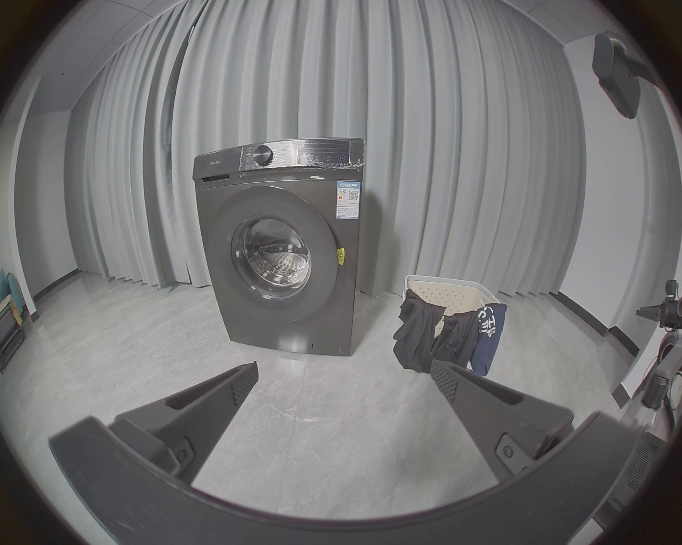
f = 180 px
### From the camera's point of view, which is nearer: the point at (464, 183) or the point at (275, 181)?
the point at (275, 181)

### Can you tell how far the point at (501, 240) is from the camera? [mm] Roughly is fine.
1102 mm

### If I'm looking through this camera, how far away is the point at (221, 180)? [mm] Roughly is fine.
502 mm

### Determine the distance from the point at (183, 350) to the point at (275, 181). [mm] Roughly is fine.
907 mm

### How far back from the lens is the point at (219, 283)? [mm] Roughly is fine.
624 mm

